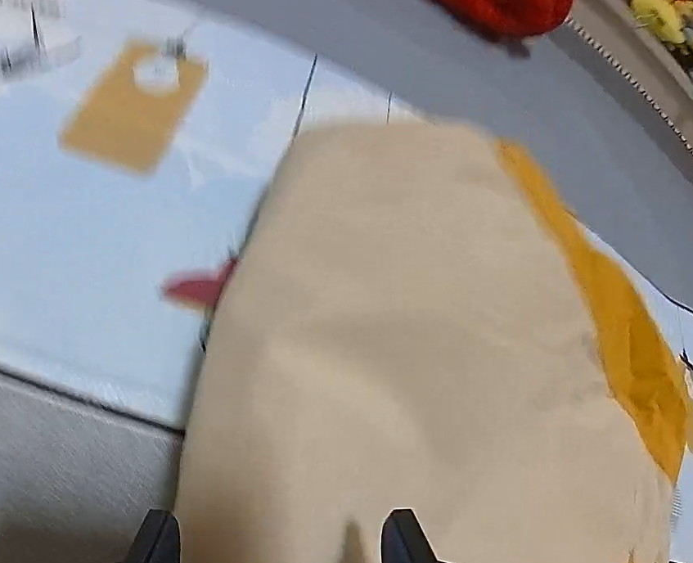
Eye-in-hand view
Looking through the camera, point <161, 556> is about 3.3 in away.
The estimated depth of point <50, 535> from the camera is 5.8 in.
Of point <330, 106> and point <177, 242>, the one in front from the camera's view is point <177, 242>.
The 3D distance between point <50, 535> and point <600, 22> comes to 50.5 in.
